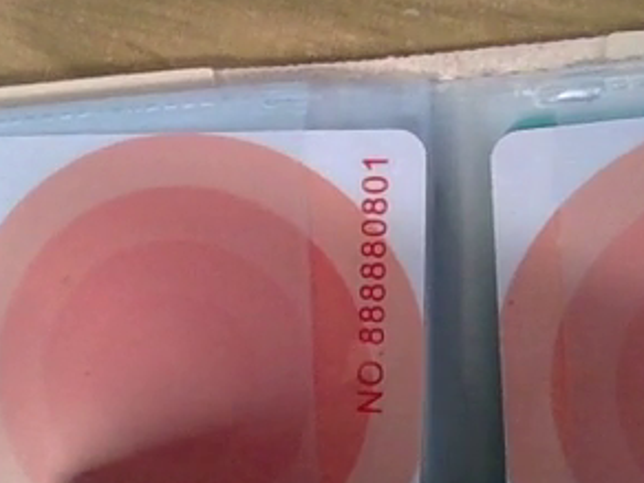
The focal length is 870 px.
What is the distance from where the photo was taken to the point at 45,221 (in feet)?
0.32

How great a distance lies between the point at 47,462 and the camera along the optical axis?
9.7cm

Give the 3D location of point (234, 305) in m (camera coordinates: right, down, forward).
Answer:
(-0.010, 0.007, 0.094)

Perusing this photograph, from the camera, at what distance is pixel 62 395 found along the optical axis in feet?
0.32

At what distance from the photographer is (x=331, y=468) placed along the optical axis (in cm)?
9.1

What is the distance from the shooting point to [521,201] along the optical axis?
92 mm

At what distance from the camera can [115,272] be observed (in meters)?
0.10

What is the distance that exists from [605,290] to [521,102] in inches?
0.92

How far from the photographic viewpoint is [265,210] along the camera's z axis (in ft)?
0.31

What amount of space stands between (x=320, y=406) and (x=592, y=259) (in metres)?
0.03

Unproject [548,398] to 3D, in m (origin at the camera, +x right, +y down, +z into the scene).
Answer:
(0.023, 0.016, 0.090)

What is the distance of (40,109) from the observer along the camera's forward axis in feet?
0.36

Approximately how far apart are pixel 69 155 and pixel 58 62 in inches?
0.74

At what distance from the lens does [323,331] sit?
0.302 feet

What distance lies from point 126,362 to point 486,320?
0.04 meters

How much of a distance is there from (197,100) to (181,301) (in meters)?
0.03

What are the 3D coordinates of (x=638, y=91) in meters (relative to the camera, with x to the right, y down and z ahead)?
(0.034, -0.016, 0.097)
